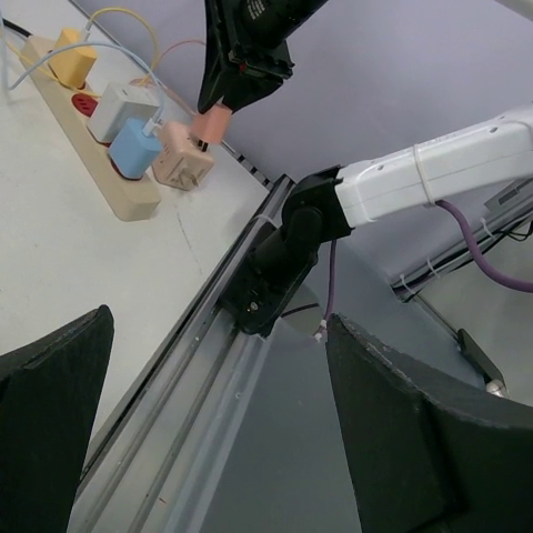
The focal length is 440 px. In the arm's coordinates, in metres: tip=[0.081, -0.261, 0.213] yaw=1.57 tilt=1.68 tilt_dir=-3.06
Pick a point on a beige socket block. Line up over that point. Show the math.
Beige socket block: at (182, 166)
Going straight down, the gripper lands at: (21, 494)
Offset right in the picture ≈ 0.038 m
Offset up in the picture ≈ 0.356 m
Picture right, in the arm's axes = (cos(yaw), sin(yaw)) = (cos(1.57), sin(1.57)) = (0.001, 1.000)
Picture up, in the arm's axes = (-sin(yaw), cos(yaw)) = (-1.000, 0.001)
Move = offset right × picture right + offset up × picture up = 0.038 × (0.001, 1.000) + 0.356 × (-1.000, 0.001) = (-0.356, 0.038) m
New position = tip + move = (0.081, -0.261) + (-0.356, 0.038) = (-0.275, -0.223) m
Length of the move = √((-0.356)² + 0.038²) = 0.358 m
Lined up before moving (within 0.02 m)? 0.358 ≥ 0.02, so no
